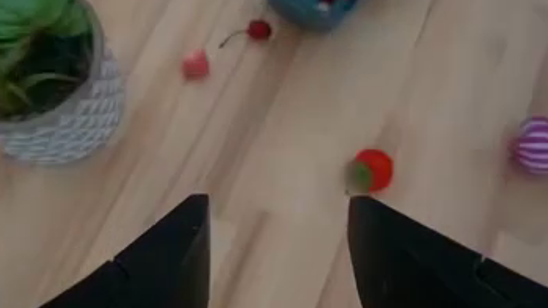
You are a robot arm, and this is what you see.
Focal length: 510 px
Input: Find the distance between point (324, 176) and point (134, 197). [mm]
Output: 183
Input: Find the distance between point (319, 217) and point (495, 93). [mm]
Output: 237
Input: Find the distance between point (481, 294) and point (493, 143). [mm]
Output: 513
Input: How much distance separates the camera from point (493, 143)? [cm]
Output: 54.0
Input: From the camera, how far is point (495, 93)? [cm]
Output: 55.5
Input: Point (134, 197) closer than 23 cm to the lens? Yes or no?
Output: No
